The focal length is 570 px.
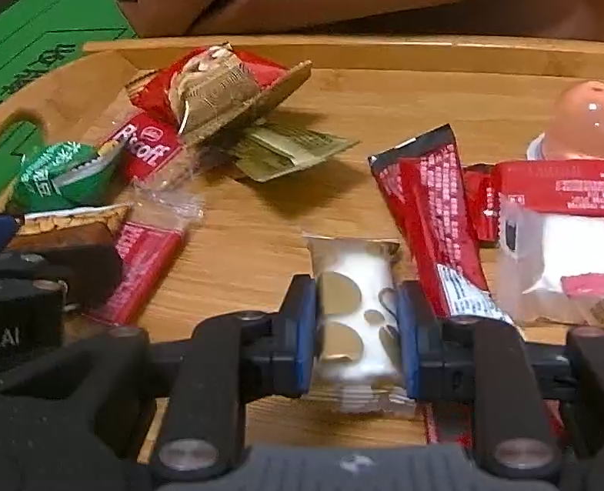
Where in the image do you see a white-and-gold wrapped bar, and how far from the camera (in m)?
(354, 316), 0.135 m

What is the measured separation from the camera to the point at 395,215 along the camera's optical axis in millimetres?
206

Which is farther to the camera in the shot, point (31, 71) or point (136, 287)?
point (31, 71)

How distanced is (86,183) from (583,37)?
24.9cm

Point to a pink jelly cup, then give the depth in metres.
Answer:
[588,116], 0.191 metres

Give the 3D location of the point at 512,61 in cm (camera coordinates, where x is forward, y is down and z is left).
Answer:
(26.0, -9.0, -10.4)

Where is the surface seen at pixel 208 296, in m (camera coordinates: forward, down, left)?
(0.202, 0.019, 0.033)

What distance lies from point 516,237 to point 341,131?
109mm

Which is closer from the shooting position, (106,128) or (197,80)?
(197,80)

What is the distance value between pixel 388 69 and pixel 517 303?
16.3cm

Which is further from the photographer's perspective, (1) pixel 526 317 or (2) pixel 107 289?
(2) pixel 107 289

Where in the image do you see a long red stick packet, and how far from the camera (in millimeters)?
(438, 216), 189 millimeters

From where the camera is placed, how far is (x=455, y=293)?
15.9cm

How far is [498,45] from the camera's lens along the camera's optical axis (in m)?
0.258

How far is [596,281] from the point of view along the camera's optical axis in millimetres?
155

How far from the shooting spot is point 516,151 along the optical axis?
0.744 ft

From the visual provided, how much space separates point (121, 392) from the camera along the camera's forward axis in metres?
0.080

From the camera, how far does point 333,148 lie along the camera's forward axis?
0.217m

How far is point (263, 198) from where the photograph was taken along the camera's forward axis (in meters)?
0.232

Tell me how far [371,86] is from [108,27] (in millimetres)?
261
